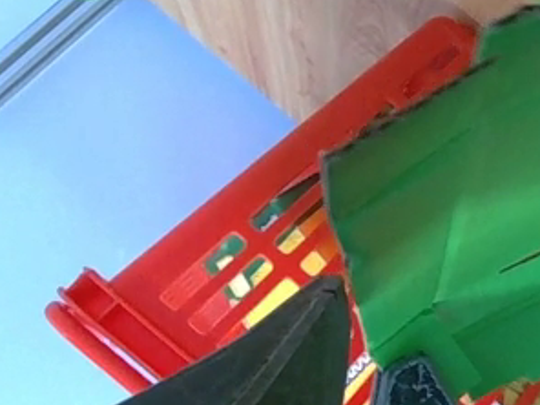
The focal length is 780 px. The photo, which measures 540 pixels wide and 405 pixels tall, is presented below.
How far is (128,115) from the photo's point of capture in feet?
2.930

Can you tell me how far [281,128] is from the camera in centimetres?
87.9

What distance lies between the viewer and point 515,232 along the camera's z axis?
16.4 centimetres

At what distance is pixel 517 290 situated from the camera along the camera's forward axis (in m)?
0.205

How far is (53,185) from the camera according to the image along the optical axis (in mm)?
878

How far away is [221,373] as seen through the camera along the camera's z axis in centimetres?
9.9

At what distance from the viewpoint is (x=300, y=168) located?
37.5 centimetres

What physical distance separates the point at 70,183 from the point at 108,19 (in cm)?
18.8

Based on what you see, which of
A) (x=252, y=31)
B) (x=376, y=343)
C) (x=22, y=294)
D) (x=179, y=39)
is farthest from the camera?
(x=179, y=39)

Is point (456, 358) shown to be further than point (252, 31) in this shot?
No

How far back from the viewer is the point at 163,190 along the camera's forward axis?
87.1 cm

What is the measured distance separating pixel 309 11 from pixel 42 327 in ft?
1.479

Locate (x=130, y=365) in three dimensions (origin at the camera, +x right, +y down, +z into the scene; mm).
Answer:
(-53, 66, 337)

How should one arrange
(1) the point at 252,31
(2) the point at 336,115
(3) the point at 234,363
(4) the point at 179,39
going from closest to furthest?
(3) the point at 234,363 → (2) the point at 336,115 → (1) the point at 252,31 → (4) the point at 179,39

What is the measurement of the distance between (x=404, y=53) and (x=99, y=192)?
53.6cm

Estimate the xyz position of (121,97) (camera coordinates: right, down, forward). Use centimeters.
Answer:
(-15.1, -11.2, 89.9)

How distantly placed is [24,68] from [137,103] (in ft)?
0.375

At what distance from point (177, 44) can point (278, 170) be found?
1.856 feet

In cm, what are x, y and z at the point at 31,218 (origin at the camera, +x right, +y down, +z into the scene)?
(-23.2, 1.6, 87.1)

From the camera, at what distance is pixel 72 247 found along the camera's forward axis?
86.2cm

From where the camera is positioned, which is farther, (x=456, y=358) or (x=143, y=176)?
(x=143, y=176)
